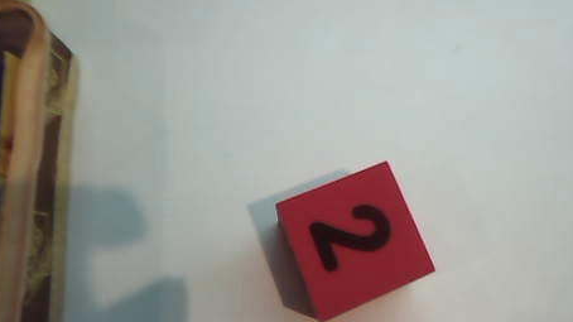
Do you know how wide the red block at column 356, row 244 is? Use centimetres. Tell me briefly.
Something like 4.9 cm.
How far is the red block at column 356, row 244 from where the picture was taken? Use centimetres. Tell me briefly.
Close to 23.1 cm.
